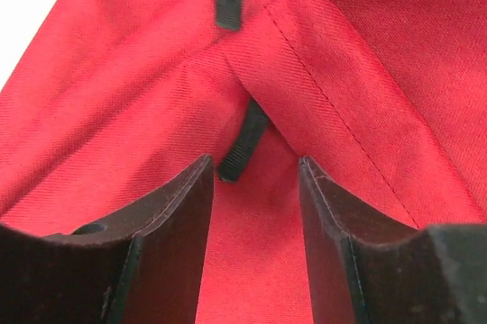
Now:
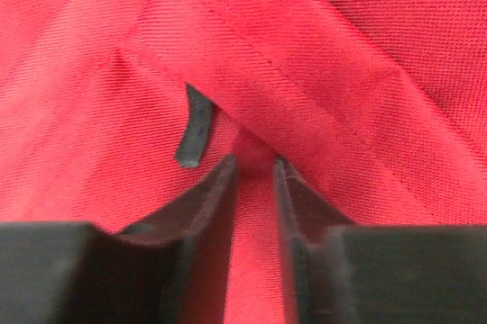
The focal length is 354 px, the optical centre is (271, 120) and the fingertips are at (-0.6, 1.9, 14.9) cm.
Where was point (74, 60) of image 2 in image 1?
[150, 68]
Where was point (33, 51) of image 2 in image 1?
[116, 56]
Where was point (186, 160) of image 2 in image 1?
[227, 175]
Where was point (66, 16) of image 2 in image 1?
[150, 32]
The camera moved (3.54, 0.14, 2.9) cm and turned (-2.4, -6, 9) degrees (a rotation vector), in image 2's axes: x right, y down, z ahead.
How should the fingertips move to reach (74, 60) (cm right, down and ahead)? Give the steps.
Match in image 1: (150, 68)
Lens distortion: small
Without the rotation = (150, 68) rotated by (2.4, 6, -9) degrees = (182, 71)
Shift in x = 182 − 74 = 108 px
Pixels from centre = 182 − 271 = -89 px
Depth = (focal length × move right − pixels from centre × move ahead) / shift = (354 × 3.54 − (-89) × 2.9) / 108 = (1253.16 − (-258.1)) / 108 = 1511.26 / 108 = 14.0 cm
Right of the camera = (x − centre x) × depth / focal length = (74 − 271) × 14.0 / 354 = -7.8 cm
Down from the camera = (y − centre y) × depth / focal length = (60 − 120) × 14.0 / 354 = -2.4 cm
From the fingertips = (right, down, depth) − fingertips = (-7.8, -2.4, 14.0) − (-0.6, 1.9, 14.9) = (-7.2, -4.3, -0.9) cm
Is that point where the fingertips would close? no
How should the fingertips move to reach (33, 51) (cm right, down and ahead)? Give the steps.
Match in image 1: (116, 56)
Lens distortion: small
Without the rotation = (116, 56) rotated by (2.4, 6, -9) degrees = (149, 65)
Shift in x = 149 − 33 = 116 px
Pixels from centre = 149 − 271 = -122 px
Depth = (focal length × move right − pixels from centre × move ahead) / shift = (354 × 3.54 − (-122) × 2.9) / 116 = (1253.16 − (-353.8)) / 116 = 1606.96 / 116 = 13.9 cm
Right of the camera = (x − centre x) × depth / focal length = (33 − 271) × 13.9 / 354 = -9.3 cm
Down from the camera = (y − centre y) × depth / focal length = (51 − 120) × 13.9 / 354 = -2.7 cm
From the fingertips = (right, down, depth) − fingertips = (-9.3, -2.7, 13.9) − (-0.6, 1.9, 14.9) = (-8.7, -4.6, -1.0) cm
Is that point where the fingertips would close? no
